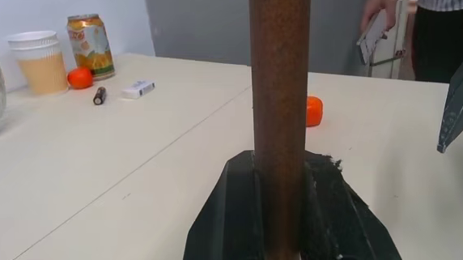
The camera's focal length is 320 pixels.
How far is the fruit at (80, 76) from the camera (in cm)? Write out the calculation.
Physical size ≈ 3.8 cm
Opposite edges: (80, 68), (80, 88)
Apparent size = 88 − 68 = 20 px
Distance from the camera = focal length × physical size ÷ apparent size = 320 × 3.8 ÷ 20 = 60.8 cm
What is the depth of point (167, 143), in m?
0.389
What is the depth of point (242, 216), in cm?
6.5
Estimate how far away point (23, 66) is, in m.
0.554
